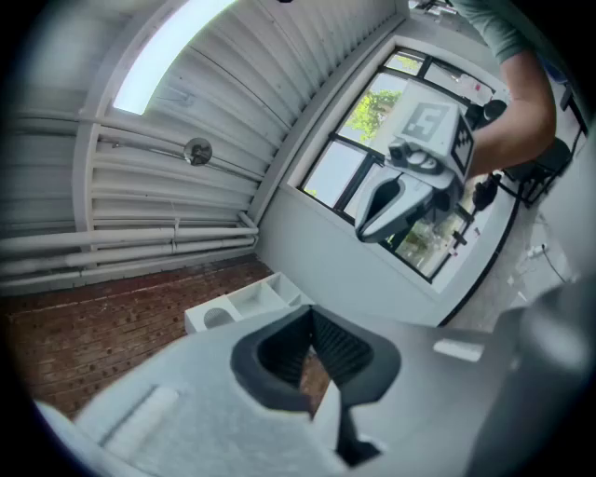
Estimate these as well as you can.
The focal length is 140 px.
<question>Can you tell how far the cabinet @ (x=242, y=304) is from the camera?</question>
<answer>Approx. 1.20 metres.</answer>
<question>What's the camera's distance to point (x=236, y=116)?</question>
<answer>Approx. 1.03 metres.</answer>
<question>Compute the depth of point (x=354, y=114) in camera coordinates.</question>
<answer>Approx. 1.57 metres.</answer>
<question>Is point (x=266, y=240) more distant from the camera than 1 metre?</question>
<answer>Yes.</answer>
